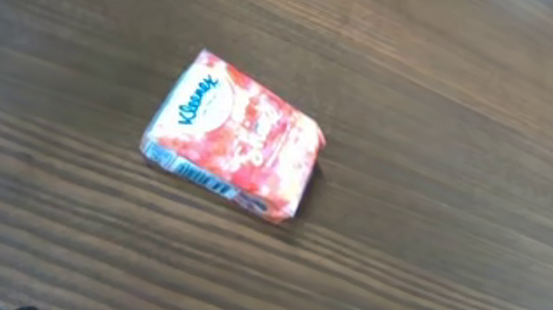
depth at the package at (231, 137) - 0.248 m
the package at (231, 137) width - 0.071 m
